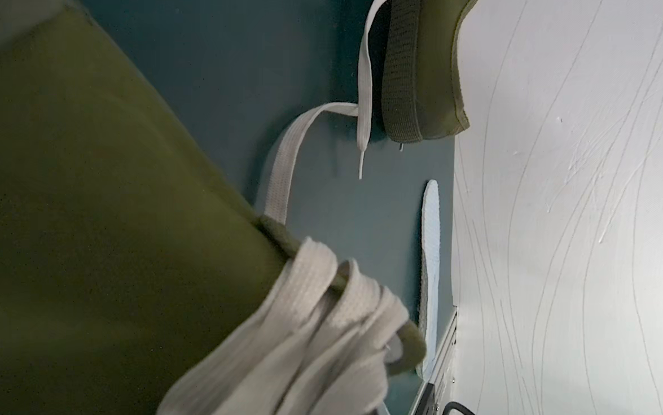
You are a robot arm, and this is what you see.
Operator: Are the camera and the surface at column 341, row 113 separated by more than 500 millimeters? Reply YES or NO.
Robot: NO
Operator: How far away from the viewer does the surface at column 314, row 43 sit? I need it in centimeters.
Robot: 22.1 centimeters
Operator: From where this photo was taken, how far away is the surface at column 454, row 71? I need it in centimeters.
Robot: 28.5 centimeters
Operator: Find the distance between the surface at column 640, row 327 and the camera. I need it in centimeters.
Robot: 58.5 centimeters
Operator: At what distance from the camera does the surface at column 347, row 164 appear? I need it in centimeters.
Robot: 27.5 centimeters
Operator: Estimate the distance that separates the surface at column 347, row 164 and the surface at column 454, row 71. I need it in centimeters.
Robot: 10.6 centimeters
